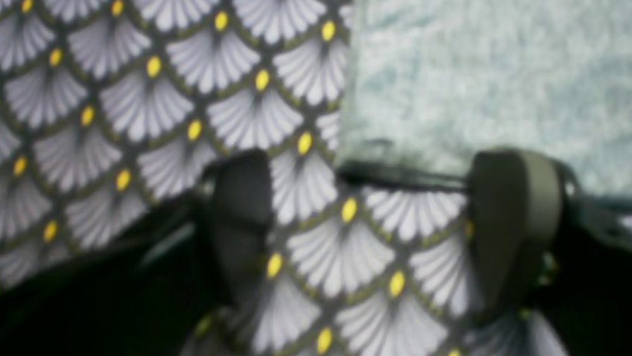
**Pixel x=527, y=103 and pixel x=21, y=92: how much farther off is the second one? Answer in inches.**
by 1.6 inches

**Please tell me the depth of pixel x=238, y=6 as seen from the camera. Answer in inches.**
Around 5.7 inches.

**I'm wondering how far pixel x=330, y=257 is from pixel x=238, y=6. Answer in inches.**
roughly 3.7 inches

